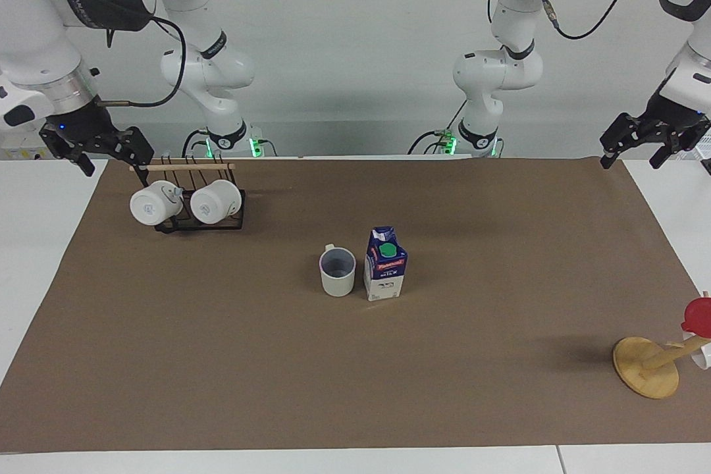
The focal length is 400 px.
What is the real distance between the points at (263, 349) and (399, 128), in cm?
137.0
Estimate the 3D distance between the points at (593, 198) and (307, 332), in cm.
90.3
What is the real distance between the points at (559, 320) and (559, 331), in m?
0.029
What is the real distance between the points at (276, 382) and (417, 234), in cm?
51.2
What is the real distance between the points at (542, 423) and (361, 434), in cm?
36.3
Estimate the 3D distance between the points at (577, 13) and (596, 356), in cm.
131.5
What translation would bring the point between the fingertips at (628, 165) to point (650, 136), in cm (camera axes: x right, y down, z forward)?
-2.0, -3.1, -7.9
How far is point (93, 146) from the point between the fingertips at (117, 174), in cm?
9.0
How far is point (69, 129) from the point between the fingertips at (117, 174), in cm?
14.4
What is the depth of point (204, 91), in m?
1.134
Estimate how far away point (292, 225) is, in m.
1.098
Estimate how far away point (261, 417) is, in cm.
81.2
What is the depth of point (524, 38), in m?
1.032
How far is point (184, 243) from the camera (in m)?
1.054
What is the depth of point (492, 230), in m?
1.095
